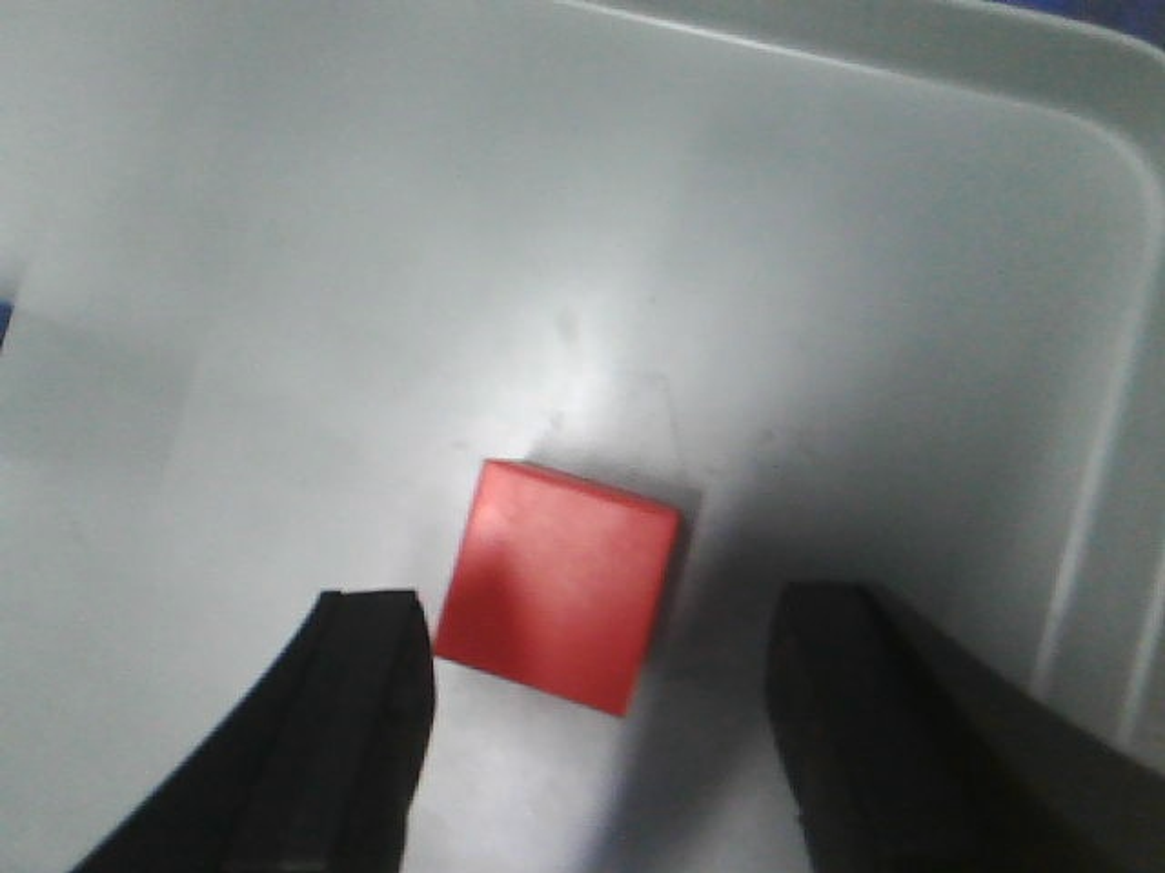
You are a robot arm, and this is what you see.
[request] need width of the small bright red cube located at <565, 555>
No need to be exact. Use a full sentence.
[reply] The width of the small bright red cube located at <565, 555> is 3 cm.
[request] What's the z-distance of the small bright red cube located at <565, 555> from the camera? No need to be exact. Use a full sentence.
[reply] Relative to the camera, the small bright red cube located at <565, 555> sits at a depth of 14 cm.
